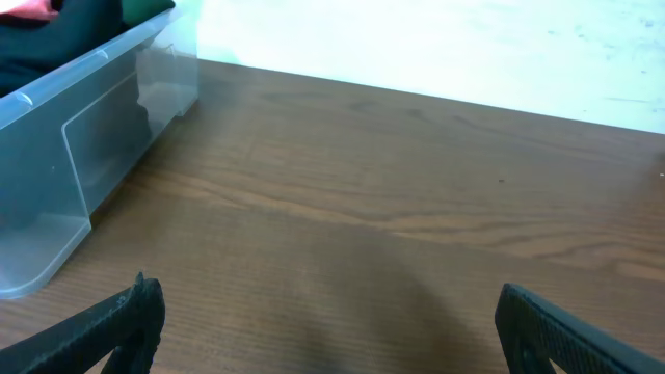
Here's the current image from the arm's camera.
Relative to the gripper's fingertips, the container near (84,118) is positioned 19.3 centimeters to the left, 1.0 centimeters up and 18.7 centimeters forward.
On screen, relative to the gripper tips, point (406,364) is lower.
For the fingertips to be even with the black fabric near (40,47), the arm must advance 18.1 centimeters.
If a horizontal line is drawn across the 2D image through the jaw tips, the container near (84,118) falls above it.
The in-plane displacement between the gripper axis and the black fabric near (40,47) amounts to 20.5 centimeters to the left and 6.2 centimeters up.
